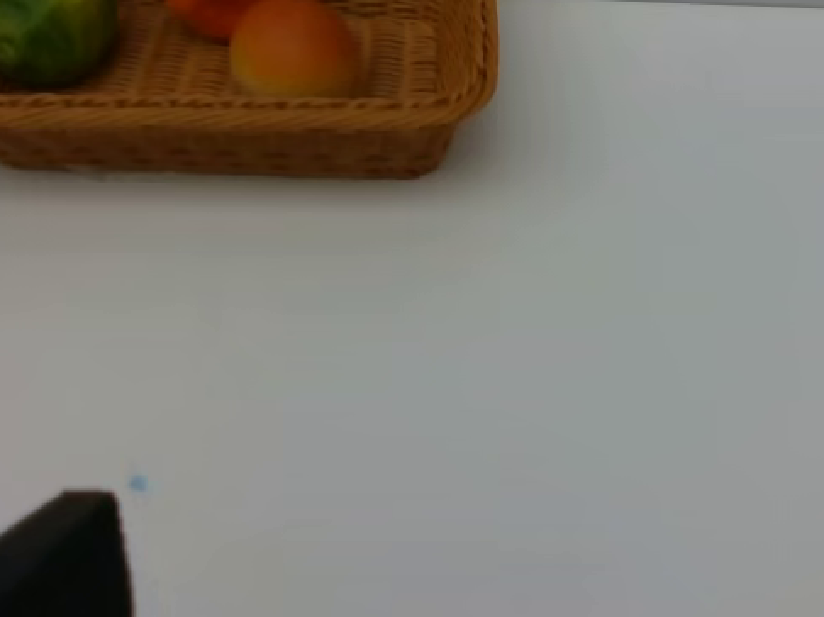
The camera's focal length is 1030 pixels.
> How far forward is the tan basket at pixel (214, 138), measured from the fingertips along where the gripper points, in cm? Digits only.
38.5
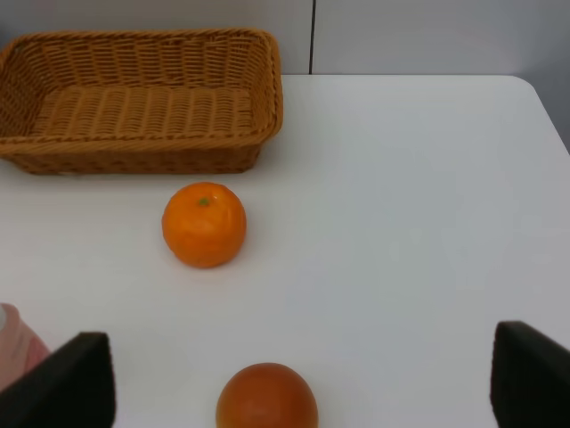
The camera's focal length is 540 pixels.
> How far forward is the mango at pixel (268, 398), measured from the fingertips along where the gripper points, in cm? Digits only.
15.9
